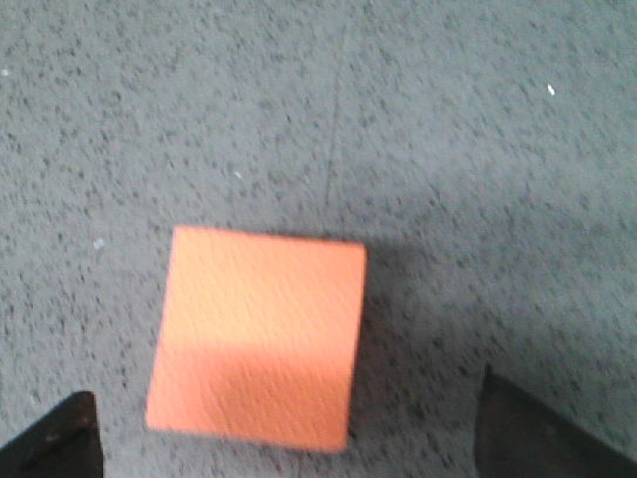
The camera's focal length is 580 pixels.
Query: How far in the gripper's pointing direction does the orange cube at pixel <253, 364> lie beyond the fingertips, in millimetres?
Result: approximately 53 millimetres
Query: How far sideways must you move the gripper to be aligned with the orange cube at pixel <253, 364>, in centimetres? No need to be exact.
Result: left by 1 centimetre
